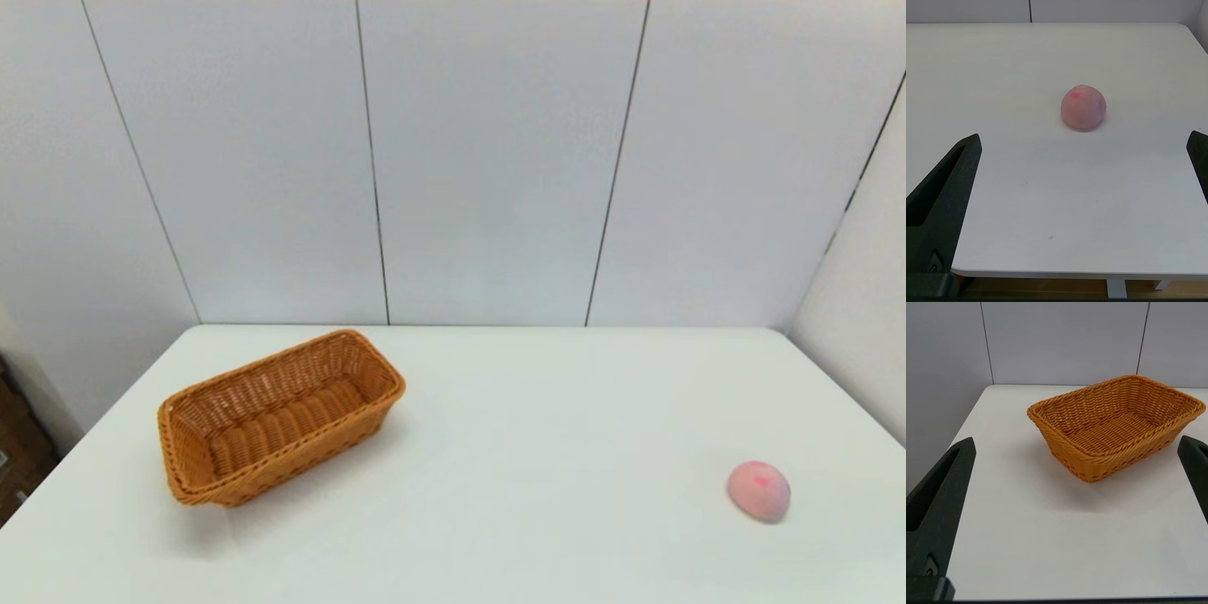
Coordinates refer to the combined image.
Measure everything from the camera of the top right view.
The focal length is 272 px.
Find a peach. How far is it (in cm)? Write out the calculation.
Location: (1083, 108)
Opposite edges: (1061, 101), (1105, 115)
Size in the image = √((1105 - 1061)² + (115 - 101)²) = 46 px
True size ≈ 6.2 cm
Depth = focal length × true size / size in the image = 272 × 6.2 / 46 = 36.7 cm
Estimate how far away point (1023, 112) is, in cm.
39.5
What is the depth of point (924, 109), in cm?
40.4
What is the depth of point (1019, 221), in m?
0.27
